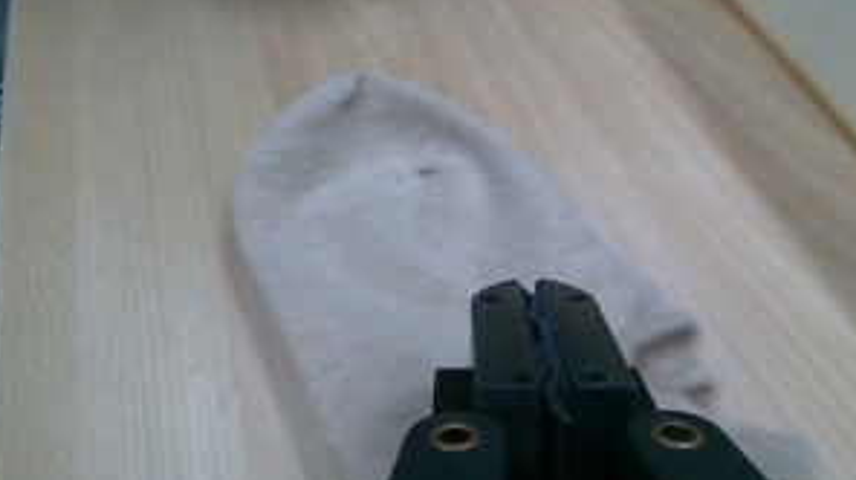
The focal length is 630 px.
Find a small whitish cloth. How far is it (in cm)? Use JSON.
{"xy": [397, 209], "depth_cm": 17.0}
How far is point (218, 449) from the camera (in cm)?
14.0
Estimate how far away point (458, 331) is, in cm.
14.8
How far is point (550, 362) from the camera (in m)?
0.078
